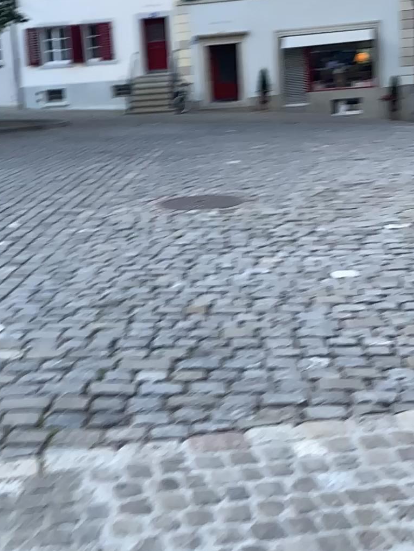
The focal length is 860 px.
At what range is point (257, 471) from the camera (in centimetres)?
277

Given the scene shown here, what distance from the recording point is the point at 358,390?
341 centimetres

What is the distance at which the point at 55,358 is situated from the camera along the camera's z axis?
3.89 metres

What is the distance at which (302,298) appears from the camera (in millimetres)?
4656

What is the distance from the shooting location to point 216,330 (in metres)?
4.20

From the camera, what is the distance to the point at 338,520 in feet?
8.10

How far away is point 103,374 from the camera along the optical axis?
12.1 ft

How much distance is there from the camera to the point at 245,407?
331 centimetres

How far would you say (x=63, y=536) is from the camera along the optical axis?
7.95ft
